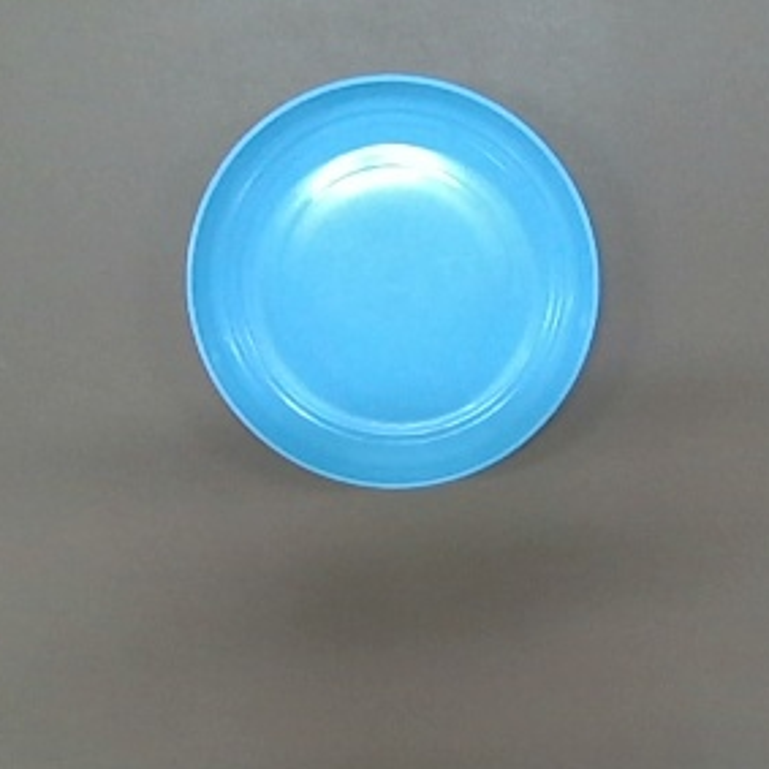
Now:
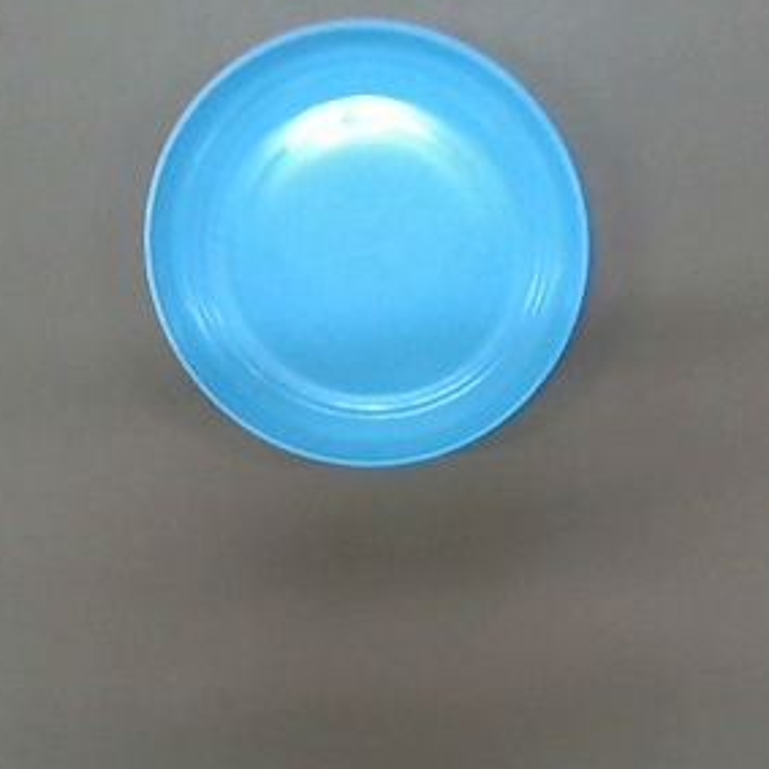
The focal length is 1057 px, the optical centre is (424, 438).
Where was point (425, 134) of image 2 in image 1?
[445, 179]
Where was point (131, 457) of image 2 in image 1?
[169, 485]
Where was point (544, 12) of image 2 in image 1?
[554, 65]
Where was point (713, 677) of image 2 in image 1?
[727, 692]
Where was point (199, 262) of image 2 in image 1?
[235, 299]
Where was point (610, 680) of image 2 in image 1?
[627, 696]
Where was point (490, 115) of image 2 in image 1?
[505, 159]
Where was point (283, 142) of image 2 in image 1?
[313, 189]
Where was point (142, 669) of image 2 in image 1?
[178, 690]
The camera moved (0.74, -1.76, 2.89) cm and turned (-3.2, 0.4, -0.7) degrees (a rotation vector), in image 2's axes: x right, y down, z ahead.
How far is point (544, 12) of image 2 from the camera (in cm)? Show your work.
Same point in image 1: (554, 65)
Lens distortion: small
Without the rotation = (554, 65) rotated by (3.2, -0.4, 0.7) degrees = (554, -1)
Shift in y = -1 - 12 = -13 px
Pixels from centre = -1 - 438 = -439 px
Depth = (focal length * move down - pixels from centre * move ahead) / shift = (1057 * (-1.76) - (-439) * 2.89) / (-13) = (-1860.32 - (-1268.71)) / (-13) = -591.61 / (-13) = 45.5 cm
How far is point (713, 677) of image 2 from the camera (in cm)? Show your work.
Same point in image 1: (727, 692)
Lens distortion: small
Without the rotation = (727, 692) rotated by (3.2, -0.4, 0.7) degrees = (713, 633)
Shift in y = 633 - 677 = -44 px
Pixels from centre = 633 - 438 = 195 px
Depth = (focal length * move down - pixels from centre * move ahead) / shift = (1057 * (-1.76) - 195 * 2.89) / (-44) = (-1860.32 - 563.55) / (-44) = -2423.87 / (-44) = 55.1 cm
